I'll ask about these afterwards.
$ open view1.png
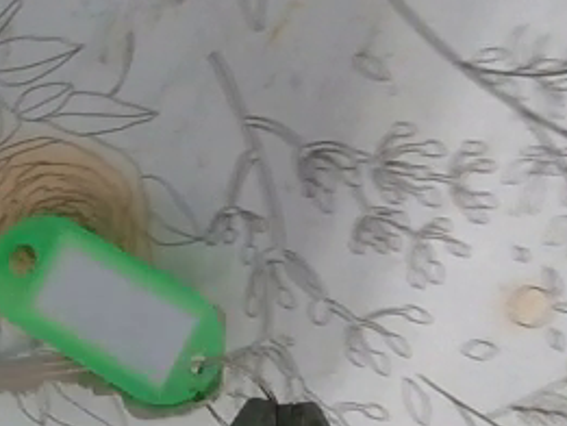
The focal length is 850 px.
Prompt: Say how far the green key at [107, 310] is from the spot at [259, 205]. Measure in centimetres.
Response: 3.5 cm

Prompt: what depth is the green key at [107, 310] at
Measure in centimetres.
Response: 15.3 cm

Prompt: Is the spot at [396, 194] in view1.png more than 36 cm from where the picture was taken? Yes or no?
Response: no

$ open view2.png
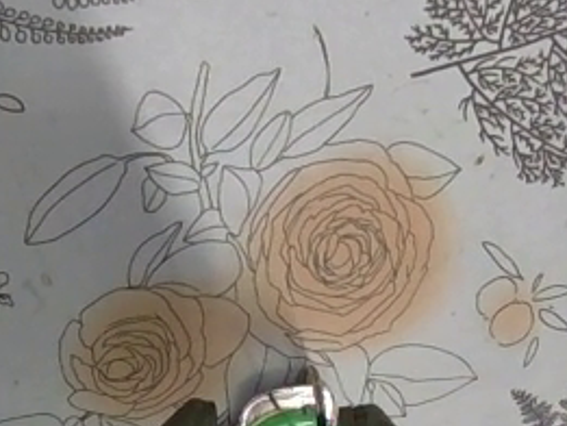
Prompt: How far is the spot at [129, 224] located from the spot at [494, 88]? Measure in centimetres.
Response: 7.2 cm

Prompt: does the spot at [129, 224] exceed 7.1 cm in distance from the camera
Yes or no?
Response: yes

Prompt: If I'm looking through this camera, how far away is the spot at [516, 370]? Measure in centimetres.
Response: 18.0 cm

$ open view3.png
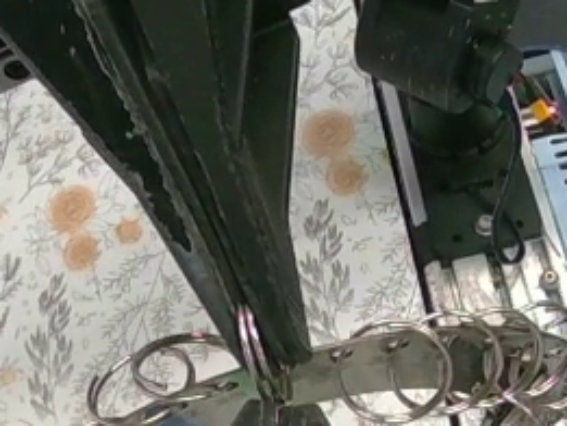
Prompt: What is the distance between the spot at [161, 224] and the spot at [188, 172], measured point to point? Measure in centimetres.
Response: 1.0 cm

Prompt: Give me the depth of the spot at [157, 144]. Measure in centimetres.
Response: 13.7 cm

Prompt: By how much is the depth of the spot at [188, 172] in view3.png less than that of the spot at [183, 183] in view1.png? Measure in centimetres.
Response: 2.2 cm

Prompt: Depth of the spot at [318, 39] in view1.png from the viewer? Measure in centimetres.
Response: 15.7 cm

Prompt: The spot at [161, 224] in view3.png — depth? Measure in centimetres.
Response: 14.0 cm

